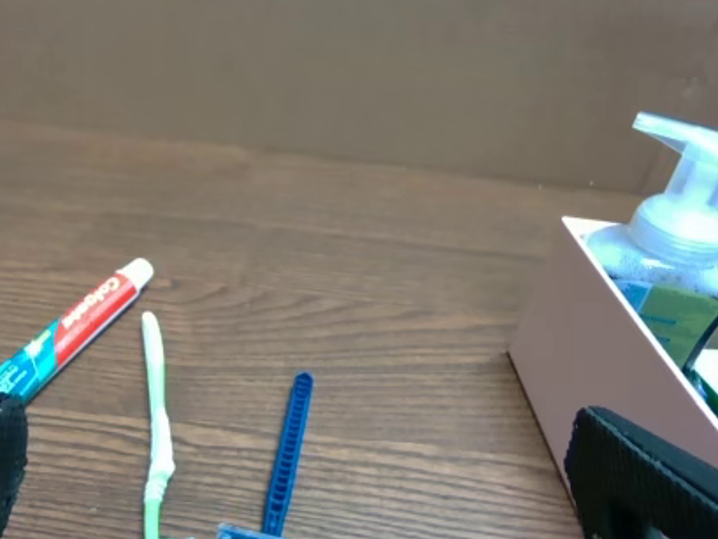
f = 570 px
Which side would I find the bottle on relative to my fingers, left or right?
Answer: Hmm, right.
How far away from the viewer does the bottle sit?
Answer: 28.5 cm.
